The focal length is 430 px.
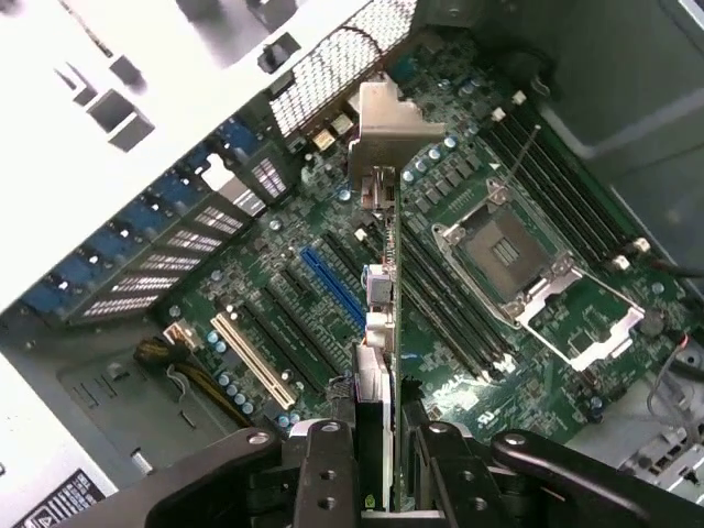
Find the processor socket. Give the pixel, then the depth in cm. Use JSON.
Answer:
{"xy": [506, 248], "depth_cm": 33.1}

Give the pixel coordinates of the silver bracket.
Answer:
(385, 116)

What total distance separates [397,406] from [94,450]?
0.477 ft

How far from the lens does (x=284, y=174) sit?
0.286 m

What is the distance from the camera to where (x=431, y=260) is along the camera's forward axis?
32.8cm

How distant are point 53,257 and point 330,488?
164mm

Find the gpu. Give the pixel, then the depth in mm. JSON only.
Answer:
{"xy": [376, 331], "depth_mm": 150}

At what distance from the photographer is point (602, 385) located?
1.086 ft

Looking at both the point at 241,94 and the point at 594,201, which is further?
the point at 594,201

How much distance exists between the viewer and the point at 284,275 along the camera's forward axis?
320 millimetres

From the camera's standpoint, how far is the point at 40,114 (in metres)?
0.345

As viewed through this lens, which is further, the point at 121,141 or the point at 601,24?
the point at 121,141

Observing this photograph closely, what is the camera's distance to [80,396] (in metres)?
0.206

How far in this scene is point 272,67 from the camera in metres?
0.183

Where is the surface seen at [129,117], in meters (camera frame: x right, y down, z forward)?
(-0.157, -0.108, 0.304)

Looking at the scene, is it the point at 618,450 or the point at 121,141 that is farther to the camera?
the point at 618,450

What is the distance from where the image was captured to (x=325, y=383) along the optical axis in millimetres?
325

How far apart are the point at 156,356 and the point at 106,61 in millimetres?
227

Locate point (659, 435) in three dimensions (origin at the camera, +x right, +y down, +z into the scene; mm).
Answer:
(249, 134, 345)

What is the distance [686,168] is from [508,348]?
0.161 metres
